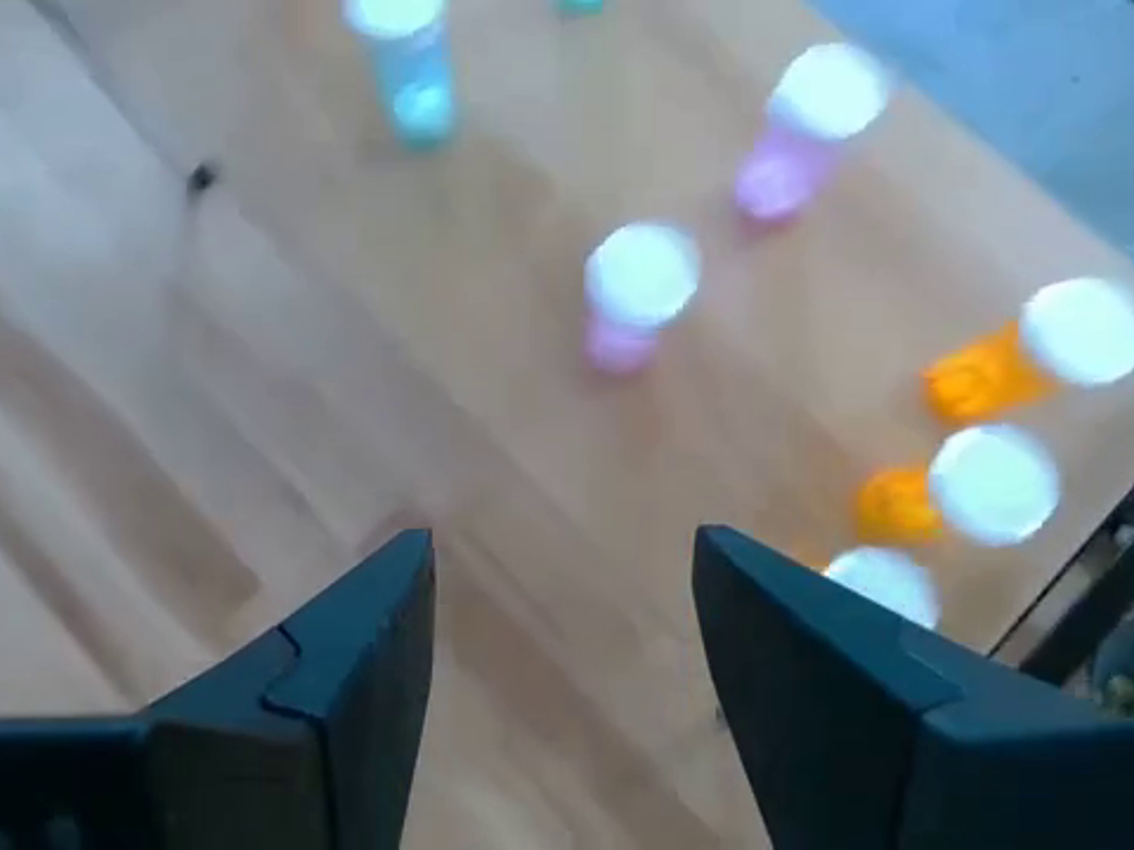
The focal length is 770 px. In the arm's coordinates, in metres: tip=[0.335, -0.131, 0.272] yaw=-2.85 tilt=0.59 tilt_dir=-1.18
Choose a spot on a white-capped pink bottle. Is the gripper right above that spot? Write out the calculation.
White-capped pink bottle: at (832, 93)
Spot straight below the gripper: (561, 593)
Error right in the image ≈ 0.072 m
Error up in the image ≈ 0.127 m
Image right, in the arm's axes = (cos(yaw), sin(yaw)) = (cos(-2.85), sin(-2.85)) = (-0.958, -0.287)
Image up, in the arm's axes = (-sin(yaw), cos(yaw)) = (0.287, -0.958)
Move = error right * image right + error up * image up = 0.072 * (-0.958, -0.287) + 0.127 * (0.287, -0.958) = (-0.033, -0.142) m
Target = tip + move = (0.335, -0.131) + (-0.033, -0.142) = (0.302, -0.273) m
Distance to move = sqrt((-0.033)^2 + (-0.142)^2) = 0.146 m
Lined up (within 0.02 m)? 0.146 >= 0.02, so no
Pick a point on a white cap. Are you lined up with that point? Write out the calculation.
White cap: at (995, 480)
Spot straight below the gripper: (561, 593)
Error right in the image ≈ 0.102 m
Error up in the image ≈ 0.023 m
Image right, in the arm's axes = (cos(yaw), sin(yaw)) = (cos(-2.85), sin(-2.85)) = (-0.958, -0.287)
Image up, in the arm's axes = (-sin(yaw), cos(yaw)) = (0.287, -0.958)
Move = error right * image right + error up * image up = 0.102 * (-0.958, -0.287) + 0.023 * (0.287, -0.958) = (-0.091, -0.051) m
Target = tip + move = (0.335, -0.131) + (-0.091, -0.051) = (0.244, -0.182) m
Distance to move = sqrt((-0.091)^2 + (-0.051)^2) = 0.104 m
Lined up (within 0.02 m)? 0.104 >= 0.02, so no
